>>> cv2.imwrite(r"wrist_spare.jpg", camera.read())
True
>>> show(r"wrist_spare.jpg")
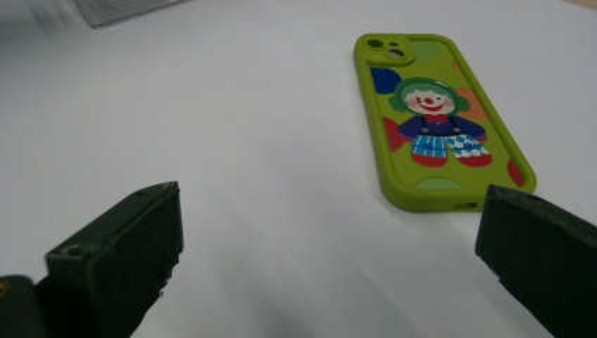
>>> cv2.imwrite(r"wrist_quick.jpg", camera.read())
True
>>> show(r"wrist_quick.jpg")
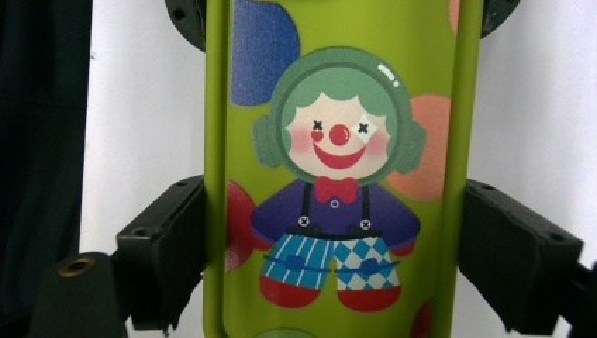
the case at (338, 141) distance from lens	7.5 cm
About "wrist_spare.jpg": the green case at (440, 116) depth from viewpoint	18.0 cm
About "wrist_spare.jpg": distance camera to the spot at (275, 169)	17.1 cm
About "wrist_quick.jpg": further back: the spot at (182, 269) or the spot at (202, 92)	the spot at (202, 92)
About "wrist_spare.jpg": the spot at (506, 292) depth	12.7 cm
